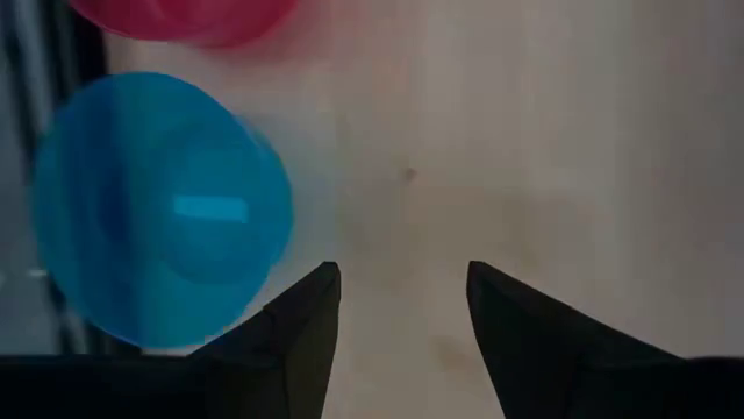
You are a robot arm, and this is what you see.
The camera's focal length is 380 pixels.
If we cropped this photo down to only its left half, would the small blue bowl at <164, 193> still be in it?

Yes

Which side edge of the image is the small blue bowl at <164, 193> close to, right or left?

Left

